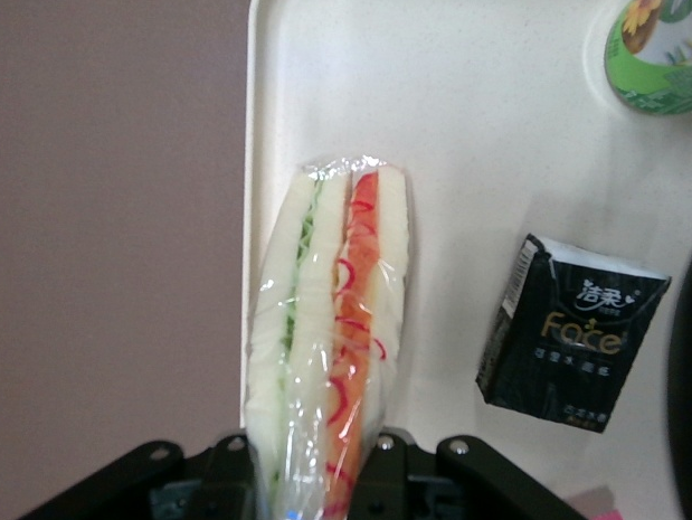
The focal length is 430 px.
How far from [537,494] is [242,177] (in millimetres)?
168

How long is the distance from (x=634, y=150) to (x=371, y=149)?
0.363ft

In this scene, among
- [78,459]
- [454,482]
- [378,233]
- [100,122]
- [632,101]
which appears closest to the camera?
[454,482]

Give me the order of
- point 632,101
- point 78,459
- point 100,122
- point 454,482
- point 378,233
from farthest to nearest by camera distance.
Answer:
1. point 78,459
2. point 100,122
3. point 632,101
4. point 378,233
5. point 454,482

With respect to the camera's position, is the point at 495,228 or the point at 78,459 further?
the point at 78,459

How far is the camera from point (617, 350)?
0.168 metres

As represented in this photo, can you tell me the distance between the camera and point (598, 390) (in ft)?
0.571

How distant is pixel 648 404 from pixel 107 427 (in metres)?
0.278

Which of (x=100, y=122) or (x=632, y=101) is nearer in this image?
(x=632, y=101)

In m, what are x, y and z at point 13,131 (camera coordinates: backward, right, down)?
(-0.209, -0.162, -0.063)

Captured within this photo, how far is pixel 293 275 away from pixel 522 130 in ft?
0.387

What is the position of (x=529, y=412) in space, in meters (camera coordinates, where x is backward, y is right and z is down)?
(-0.182, 0.078, 0.065)

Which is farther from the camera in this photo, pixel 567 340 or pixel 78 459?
pixel 78 459

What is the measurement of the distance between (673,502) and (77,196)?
0.330 meters

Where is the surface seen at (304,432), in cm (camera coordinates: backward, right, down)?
(-11.1, -1.1, 4.4)

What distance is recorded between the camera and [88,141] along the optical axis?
206 mm

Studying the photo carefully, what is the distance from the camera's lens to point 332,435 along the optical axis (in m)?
0.110

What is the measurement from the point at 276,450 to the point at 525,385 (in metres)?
0.115

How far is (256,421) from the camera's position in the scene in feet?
0.377

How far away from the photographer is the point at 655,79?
0.155 m

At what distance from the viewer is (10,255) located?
223mm

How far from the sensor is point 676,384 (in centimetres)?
19.8

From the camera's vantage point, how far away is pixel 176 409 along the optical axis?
230 millimetres
